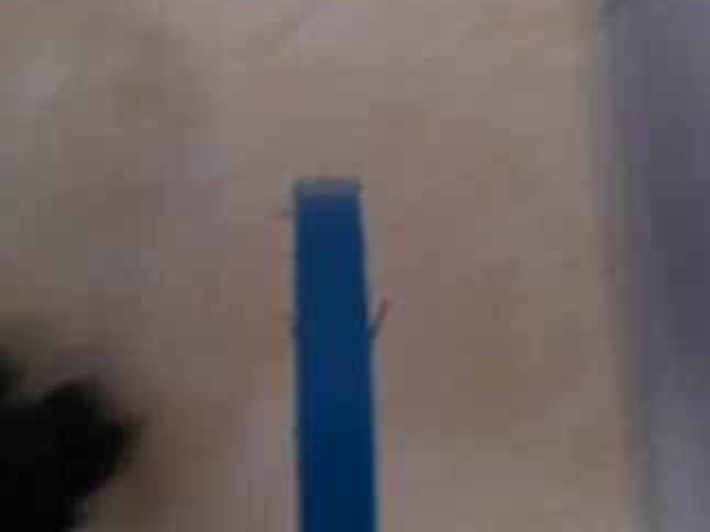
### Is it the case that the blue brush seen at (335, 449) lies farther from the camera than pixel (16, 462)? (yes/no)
No

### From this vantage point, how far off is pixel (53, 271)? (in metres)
That's 0.185m.

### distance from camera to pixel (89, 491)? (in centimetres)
About 18.1cm from the camera.

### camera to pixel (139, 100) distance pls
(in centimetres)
Estimated at 20.0cm.

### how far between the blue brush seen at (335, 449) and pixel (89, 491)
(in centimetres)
Roughly 7.9cm in a straight line.

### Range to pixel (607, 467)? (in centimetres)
26.3cm or so.

